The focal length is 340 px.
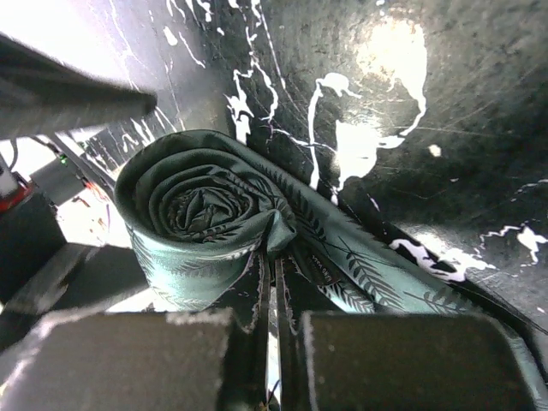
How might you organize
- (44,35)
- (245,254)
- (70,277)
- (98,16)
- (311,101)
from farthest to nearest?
(44,35) > (70,277) > (98,16) > (245,254) > (311,101)

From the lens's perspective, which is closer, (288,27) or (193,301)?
(288,27)

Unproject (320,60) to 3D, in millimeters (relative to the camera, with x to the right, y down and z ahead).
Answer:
(10, -36, 81)

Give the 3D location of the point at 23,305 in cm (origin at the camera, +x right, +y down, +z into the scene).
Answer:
(-12.8, 4.8, 16.7)

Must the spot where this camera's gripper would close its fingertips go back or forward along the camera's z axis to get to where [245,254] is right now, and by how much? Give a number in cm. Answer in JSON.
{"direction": "back", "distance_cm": 2.4}

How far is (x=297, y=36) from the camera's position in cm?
8.1

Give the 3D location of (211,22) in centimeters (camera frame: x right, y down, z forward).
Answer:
(-2.0, -5.6, 10.0)

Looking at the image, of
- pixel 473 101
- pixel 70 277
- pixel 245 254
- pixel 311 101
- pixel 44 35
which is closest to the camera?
pixel 473 101

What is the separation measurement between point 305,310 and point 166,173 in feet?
0.28

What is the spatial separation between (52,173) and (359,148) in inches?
21.35

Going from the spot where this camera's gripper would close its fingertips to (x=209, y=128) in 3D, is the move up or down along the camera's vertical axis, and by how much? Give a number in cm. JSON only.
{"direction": "up", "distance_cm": 5.4}

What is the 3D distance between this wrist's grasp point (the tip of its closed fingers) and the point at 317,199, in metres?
0.04

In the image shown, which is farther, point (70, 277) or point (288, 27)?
point (70, 277)

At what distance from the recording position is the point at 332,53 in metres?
0.08

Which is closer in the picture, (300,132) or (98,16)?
(300,132)

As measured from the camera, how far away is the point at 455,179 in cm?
7.7

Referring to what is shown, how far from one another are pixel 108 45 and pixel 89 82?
48mm

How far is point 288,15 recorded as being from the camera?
7.9 centimetres

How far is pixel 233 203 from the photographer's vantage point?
134mm

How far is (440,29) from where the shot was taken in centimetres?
5.9

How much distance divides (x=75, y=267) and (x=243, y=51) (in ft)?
0.51

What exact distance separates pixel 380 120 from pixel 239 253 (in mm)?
69

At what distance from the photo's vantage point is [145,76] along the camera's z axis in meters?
0.15

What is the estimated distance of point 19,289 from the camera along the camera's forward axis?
17.6cm

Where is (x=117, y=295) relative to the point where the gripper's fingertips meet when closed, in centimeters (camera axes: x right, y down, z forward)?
(-8.0, 2.5, 2.2)

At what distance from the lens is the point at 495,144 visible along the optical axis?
6.5 cm

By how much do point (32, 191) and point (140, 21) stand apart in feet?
0.37
